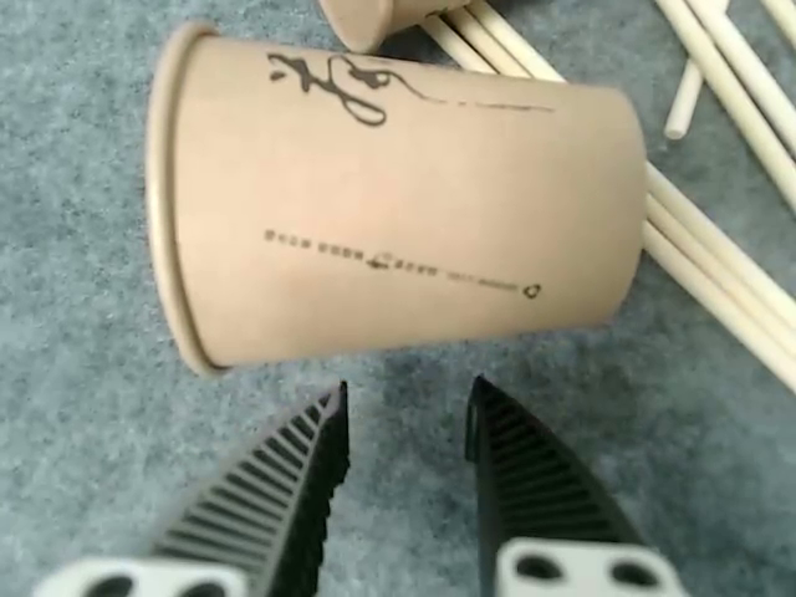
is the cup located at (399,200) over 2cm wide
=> yes
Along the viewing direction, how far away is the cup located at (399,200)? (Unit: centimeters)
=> about 9.2cm
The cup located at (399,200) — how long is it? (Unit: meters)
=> about 0.083m
